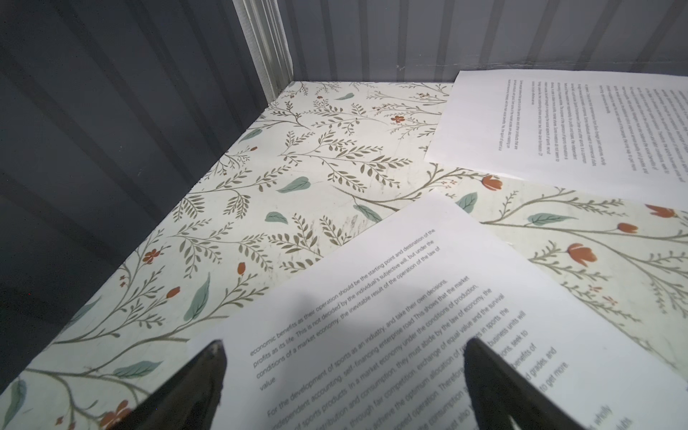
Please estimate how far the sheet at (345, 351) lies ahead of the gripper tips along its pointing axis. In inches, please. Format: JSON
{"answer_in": 1.2}

